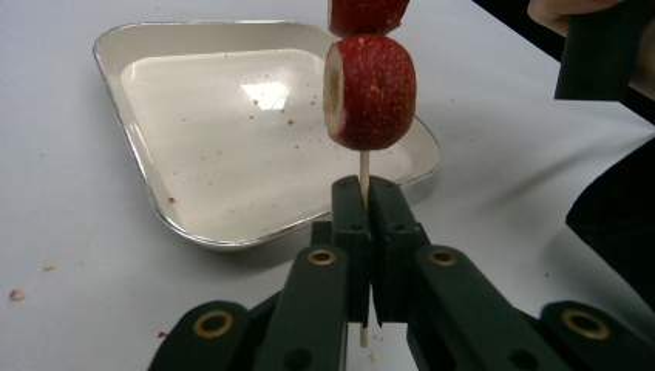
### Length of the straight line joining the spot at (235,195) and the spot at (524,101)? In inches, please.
roughly 11.2 in

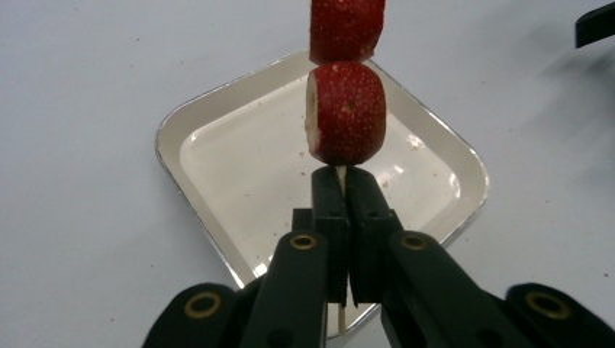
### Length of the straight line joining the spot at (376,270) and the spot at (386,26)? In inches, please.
roughly 9.9 in

